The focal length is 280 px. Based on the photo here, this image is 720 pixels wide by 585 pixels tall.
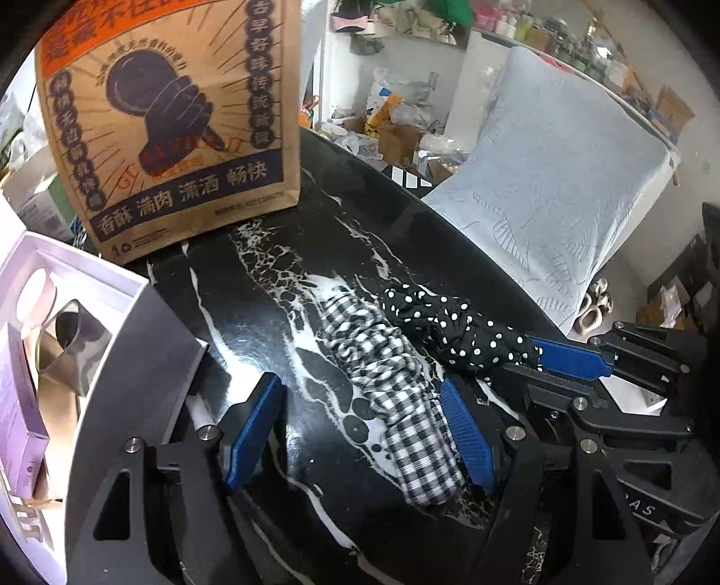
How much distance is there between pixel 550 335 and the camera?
0.510ft

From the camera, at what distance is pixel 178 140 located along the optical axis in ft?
0.36

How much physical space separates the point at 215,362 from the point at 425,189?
1.28 m

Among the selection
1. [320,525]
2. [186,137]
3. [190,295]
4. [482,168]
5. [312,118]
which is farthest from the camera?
[312,118]

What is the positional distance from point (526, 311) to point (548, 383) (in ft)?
0.26

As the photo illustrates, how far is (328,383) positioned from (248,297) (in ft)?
0.22

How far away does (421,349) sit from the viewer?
14.0 centimetres

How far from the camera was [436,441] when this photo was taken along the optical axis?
99 mm

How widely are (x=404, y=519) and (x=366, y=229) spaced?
6.82 inches

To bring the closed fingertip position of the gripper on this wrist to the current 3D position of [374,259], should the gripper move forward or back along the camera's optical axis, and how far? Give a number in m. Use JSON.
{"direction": "forward", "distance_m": 0.040}

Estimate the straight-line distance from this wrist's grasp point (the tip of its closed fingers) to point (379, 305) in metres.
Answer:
0.04

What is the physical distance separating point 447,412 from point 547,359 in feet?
0.23

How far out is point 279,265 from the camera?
0.16m

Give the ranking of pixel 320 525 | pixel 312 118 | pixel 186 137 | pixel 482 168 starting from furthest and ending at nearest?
pixel 312 118, pixel 482 168, pixel 186 137, pixel 320 525

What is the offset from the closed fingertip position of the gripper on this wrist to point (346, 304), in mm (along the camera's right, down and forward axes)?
(-6, -35, 7)

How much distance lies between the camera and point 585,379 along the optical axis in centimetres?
10.8

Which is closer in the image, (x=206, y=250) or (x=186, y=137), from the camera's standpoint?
(x=186, y=137)

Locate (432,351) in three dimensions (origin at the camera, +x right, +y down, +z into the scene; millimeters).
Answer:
(38, 25, 140)

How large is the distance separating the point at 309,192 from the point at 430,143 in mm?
1342

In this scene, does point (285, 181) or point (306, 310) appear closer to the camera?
point (306, 310)

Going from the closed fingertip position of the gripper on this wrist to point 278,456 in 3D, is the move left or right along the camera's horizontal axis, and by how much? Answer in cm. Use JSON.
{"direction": "left", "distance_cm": 3.5}

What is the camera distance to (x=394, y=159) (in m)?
1.49

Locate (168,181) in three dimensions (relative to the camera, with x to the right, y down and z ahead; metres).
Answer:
(-0.113, -0.074, 0.124)

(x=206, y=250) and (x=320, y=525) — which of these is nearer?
(x=320, y=525)

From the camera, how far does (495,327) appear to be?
122 millimetres

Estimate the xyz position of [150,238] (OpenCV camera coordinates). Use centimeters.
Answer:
(-14.1, -4.5, 14.4)

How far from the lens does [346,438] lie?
114mm
